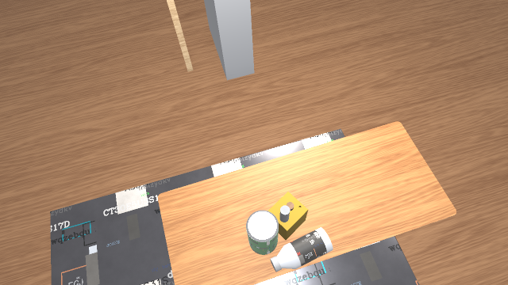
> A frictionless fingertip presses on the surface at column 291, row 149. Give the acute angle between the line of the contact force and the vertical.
1 degree
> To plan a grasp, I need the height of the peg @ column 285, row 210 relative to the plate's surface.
52 mm
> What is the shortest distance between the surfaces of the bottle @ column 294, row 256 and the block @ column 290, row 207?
14 mm
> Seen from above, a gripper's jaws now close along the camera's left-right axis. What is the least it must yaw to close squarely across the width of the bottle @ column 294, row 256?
69 degrees
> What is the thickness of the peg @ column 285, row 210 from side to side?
20 mm
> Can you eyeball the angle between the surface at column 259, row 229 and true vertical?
90 degrees
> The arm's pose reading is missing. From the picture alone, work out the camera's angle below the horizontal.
60 degrees
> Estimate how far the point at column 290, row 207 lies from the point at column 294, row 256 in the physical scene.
104 mm
